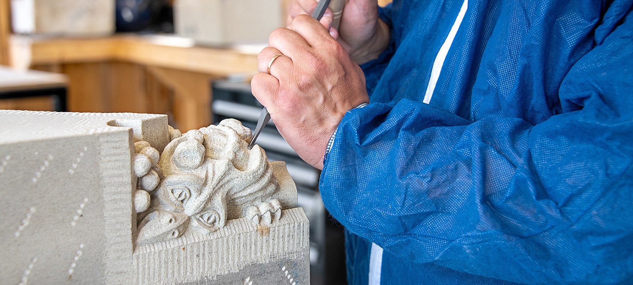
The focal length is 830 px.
The direct distance between pixel [158, 235] and the carved stone ornament at [202, 183] works out to 8.2 centimeters.
The direct distance between pixel [456, 66] and pixel [308, 36] works out to 18.7 centimeters.
From the lens, the carved stone ornament at [202, 183] is about 100.6 centimeters away.
The distance from the camera to pixel [456, 66] is 103.4 centimeters.
